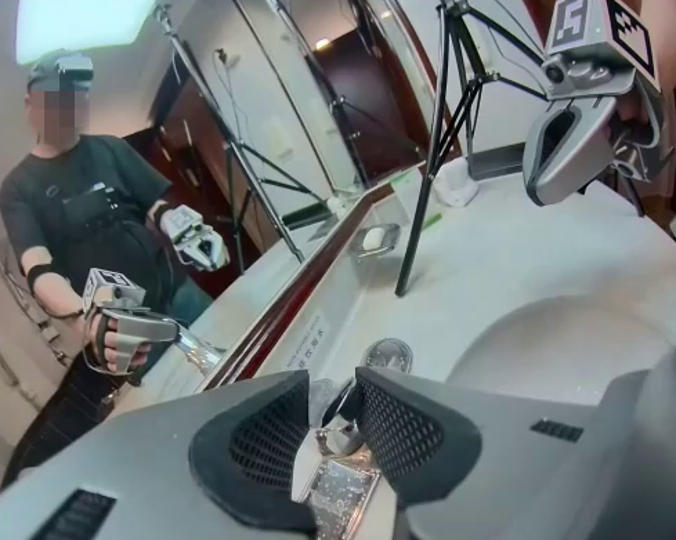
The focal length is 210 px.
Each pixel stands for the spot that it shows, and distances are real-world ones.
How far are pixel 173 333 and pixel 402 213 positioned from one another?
0.52 meters

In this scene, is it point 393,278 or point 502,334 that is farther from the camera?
point 393,278

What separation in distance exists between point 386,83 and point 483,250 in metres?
0.69

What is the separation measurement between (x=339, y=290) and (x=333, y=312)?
0.04 meters

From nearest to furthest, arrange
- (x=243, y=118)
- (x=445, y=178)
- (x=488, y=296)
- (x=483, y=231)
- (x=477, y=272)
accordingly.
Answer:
(x=488, y=296) → (x=477, y=272) → (x=483, y=231) → (x=445, y=178) → (x=243, y=118)

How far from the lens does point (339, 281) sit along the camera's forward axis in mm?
338

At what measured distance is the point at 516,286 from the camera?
255 mm

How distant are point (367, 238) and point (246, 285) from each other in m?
0.47

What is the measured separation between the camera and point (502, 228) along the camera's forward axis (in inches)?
14.58

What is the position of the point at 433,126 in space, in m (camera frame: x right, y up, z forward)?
(0.143, 0.211, 0.256)

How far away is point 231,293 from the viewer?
2.112 ft

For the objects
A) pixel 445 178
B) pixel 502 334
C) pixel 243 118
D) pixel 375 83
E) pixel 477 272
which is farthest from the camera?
pixel 243 118

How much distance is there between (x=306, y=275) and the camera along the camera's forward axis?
279mm

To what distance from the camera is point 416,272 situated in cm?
38.1

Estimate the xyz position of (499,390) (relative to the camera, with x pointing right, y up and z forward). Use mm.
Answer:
(172, -128, 173)

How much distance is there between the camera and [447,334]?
0.827ft

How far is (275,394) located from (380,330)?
244mm

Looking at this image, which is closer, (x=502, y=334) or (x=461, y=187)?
(x=502, y=334)

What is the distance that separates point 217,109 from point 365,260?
2.000ft

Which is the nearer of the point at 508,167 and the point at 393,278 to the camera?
the point at 393,278

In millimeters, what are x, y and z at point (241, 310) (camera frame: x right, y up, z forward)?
(-256, -108, 516)

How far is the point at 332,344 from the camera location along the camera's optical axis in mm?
308

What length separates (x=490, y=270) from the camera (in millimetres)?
304
